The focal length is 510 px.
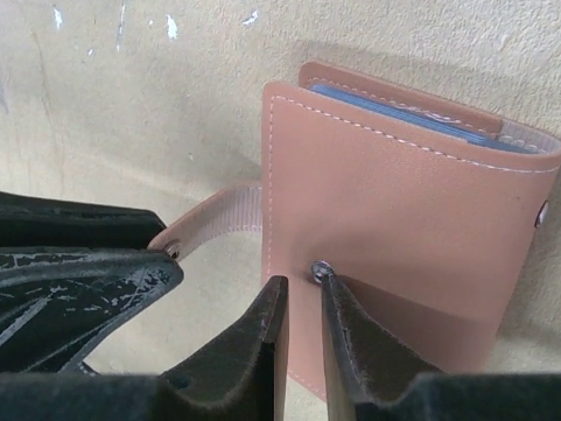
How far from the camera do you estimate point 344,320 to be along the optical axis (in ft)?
0.340

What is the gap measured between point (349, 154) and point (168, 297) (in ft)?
0.488

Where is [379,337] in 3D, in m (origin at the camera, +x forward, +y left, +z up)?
(0.095, -0.019, -0.024)

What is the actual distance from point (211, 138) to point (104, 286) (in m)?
0.070

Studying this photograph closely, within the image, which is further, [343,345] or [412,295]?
[412,295]

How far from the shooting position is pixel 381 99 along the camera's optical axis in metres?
0.134

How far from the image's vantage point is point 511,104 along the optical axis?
0.116 m

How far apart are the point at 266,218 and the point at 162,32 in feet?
0.257

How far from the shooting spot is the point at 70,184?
0.266 metres

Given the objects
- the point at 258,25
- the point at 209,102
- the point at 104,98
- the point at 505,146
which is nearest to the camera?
the point at 505,146

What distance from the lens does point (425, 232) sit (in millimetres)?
124

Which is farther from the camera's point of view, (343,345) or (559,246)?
(559,246)

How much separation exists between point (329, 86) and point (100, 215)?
76mm

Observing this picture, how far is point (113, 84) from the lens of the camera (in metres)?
0.211

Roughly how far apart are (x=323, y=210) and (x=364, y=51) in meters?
0.044

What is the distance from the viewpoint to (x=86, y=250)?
0.458ft

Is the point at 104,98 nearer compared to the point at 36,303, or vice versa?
the point at 36,303

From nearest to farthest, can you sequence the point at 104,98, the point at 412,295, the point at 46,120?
the point at 412,295 → the point at 104,98 → the point at 46,120

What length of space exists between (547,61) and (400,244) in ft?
0.177

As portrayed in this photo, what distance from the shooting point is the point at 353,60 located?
0.455 ft

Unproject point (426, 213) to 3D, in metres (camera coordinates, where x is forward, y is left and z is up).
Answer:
(0.122, -0.036, -0.001)

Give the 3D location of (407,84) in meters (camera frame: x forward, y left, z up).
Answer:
(0.131, -0.033, 0.033)

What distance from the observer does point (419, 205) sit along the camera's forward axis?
0.122 meters
